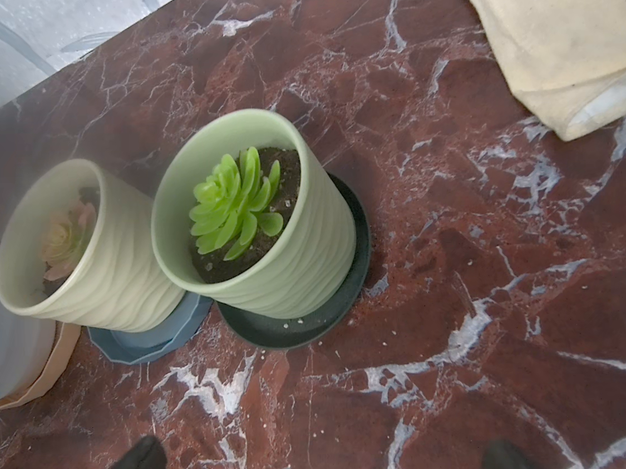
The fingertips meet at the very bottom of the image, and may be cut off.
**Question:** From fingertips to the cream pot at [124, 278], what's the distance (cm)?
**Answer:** 20.6 centimeters

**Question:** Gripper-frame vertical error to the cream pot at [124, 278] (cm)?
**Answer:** 4.7 centimeters down

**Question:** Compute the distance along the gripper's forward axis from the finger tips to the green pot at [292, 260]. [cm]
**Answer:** 10.5 centimeters

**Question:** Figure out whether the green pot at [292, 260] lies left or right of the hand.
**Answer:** left

